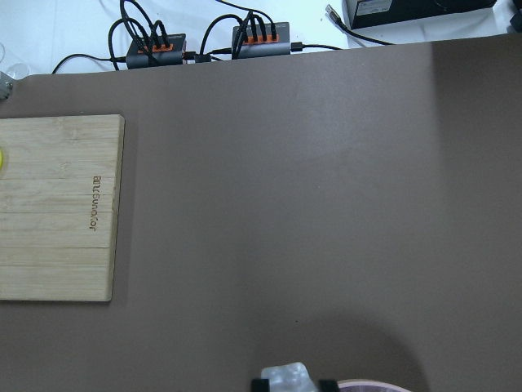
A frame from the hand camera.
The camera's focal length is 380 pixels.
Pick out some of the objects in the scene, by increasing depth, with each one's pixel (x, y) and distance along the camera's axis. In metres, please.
1. wooden cutting board: [59, 177], 0.490 m
2. black cable: [238, 38], 0.556 m
3. black box: [282, 46], 0.584 m
4. black box: [134, 59], 0.606 m
5. black cable: [147, 49], 0.614 m
6. black cable: [333, 15], 0.616 m
7. clear plastic object: [10, 64], 0.675 m

